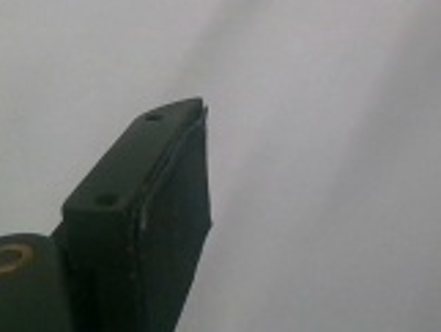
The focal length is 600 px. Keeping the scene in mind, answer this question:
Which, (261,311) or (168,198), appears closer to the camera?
(168,198)

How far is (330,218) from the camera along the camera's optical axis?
0.177 m

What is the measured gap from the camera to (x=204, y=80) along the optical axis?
0.181 metres

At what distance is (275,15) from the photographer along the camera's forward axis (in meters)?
0.190

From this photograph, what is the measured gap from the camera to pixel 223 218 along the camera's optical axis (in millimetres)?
173

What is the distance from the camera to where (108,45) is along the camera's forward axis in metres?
0.179

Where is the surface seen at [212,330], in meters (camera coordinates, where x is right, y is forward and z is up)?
(-0.001, 0.165, -0.044)

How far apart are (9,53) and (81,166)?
0.037 meters

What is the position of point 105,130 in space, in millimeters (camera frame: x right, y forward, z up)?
(-31, 173, 10)

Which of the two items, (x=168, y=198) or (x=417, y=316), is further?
(x=417, y=316)

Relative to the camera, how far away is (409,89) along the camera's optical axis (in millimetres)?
191

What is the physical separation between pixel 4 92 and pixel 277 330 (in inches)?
3.91

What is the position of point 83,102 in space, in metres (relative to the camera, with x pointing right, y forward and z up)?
(-0.037, 0.174, 0.018)

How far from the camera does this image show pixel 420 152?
0.186 m

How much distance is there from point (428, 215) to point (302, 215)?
1.64 inches

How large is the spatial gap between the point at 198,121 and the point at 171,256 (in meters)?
0.025

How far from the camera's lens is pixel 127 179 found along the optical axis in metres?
0.081

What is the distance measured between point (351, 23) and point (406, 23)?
0.021 meters

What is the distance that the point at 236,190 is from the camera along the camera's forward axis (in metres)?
0.175

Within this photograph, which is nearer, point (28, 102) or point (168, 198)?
point (168, 198)

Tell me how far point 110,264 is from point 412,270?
12.6 cm
